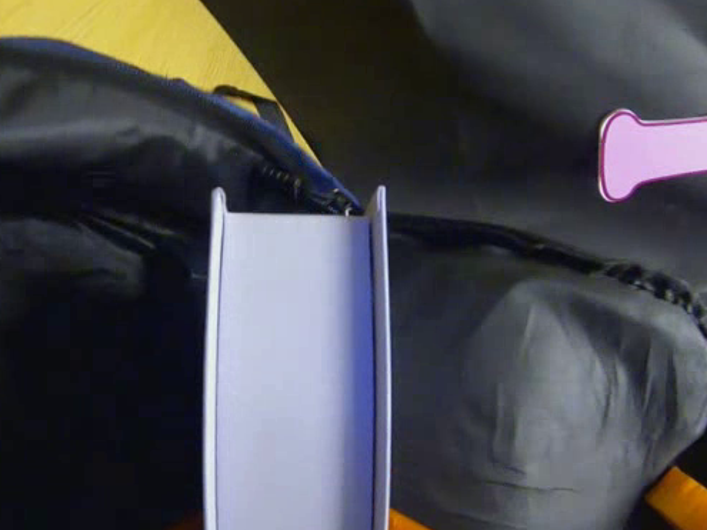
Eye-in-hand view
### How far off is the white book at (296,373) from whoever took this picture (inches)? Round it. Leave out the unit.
4

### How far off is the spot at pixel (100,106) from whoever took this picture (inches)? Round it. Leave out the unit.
5

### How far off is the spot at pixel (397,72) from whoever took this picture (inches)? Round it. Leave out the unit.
17

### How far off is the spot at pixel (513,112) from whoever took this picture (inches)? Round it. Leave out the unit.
18

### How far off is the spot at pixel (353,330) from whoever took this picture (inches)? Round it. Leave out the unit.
4

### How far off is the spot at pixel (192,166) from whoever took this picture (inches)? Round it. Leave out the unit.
6

